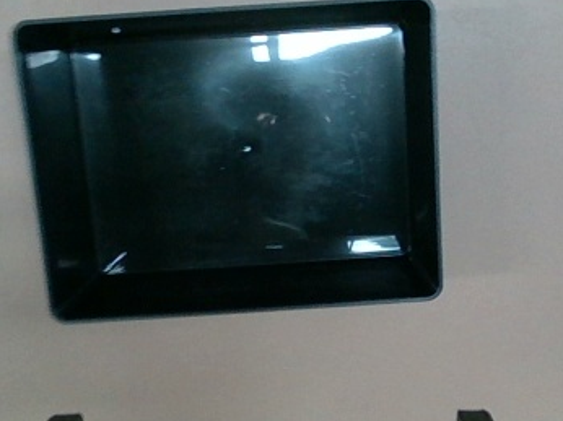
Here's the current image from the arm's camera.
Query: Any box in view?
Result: yes
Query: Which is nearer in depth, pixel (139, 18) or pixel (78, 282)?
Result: pixel (139, 18)
